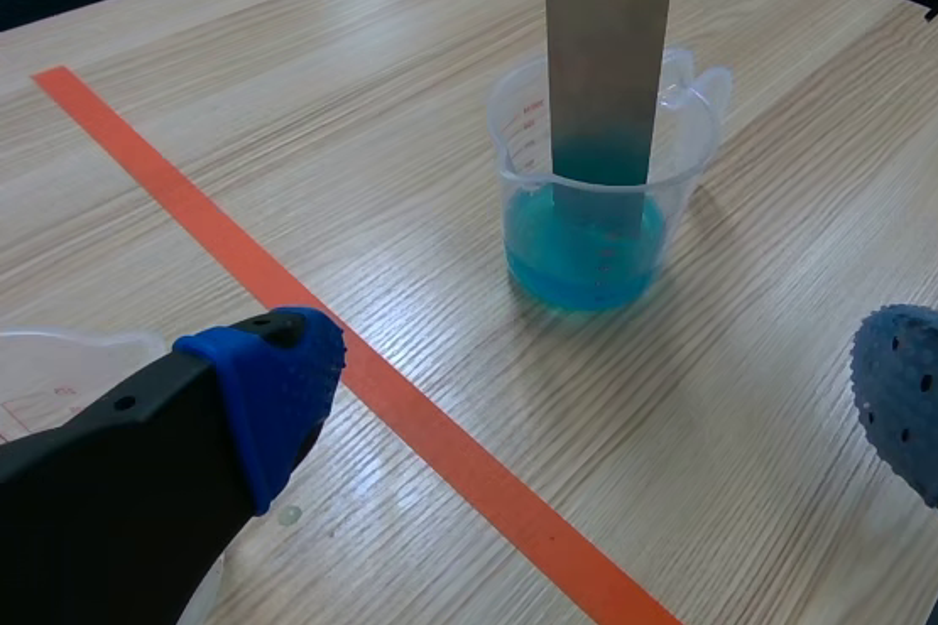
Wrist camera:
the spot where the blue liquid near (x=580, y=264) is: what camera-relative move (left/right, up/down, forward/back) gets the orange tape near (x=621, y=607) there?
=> 1.1 centimetres left / 12.2 centimetres up / 5.6 centimetres forward.
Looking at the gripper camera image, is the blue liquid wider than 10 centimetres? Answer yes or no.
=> No.
